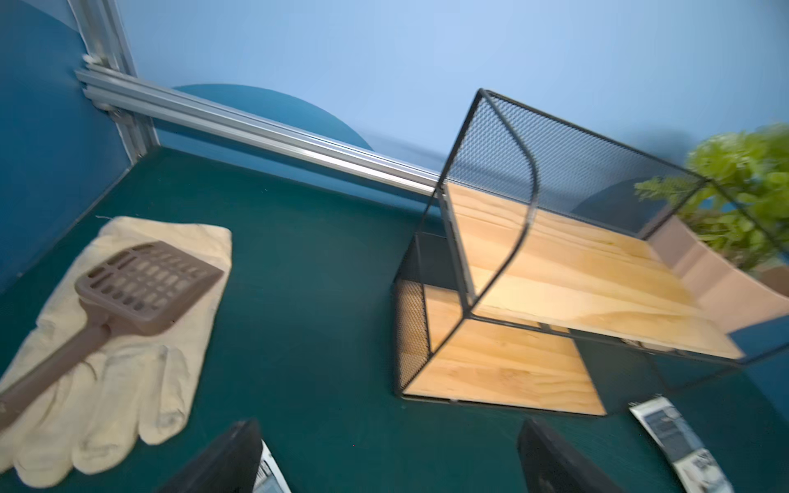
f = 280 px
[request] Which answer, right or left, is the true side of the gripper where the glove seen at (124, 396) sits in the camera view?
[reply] left
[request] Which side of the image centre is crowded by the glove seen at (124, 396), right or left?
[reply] left
